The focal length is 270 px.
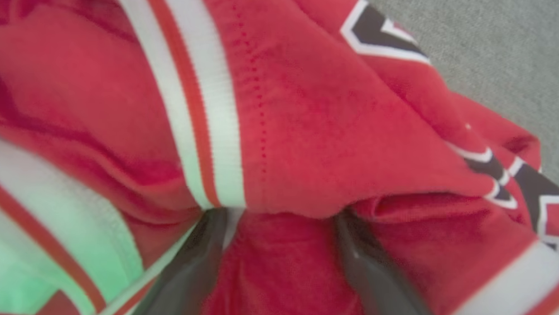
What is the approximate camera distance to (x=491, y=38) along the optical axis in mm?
103

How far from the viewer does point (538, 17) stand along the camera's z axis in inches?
4.32

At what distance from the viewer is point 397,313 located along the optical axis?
0.063 meters

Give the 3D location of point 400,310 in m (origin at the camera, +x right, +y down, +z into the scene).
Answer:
(0.029, 0.036, 0.063)

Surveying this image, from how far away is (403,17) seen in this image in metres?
0.097

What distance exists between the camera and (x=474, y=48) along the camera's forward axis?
0.102 m

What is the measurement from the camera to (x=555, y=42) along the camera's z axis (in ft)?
0.364

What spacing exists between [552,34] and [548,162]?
0.055 meters

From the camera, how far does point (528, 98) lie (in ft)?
0.346

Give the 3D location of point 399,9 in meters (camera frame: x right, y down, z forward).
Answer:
(0.042, -0.053, 0.097)

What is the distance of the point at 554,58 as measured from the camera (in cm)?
11.0

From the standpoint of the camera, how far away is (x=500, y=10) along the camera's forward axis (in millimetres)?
105

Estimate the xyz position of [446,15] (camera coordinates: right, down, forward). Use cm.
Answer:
(6.2, -5.3, 10.0)

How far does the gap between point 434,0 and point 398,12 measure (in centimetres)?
1.6
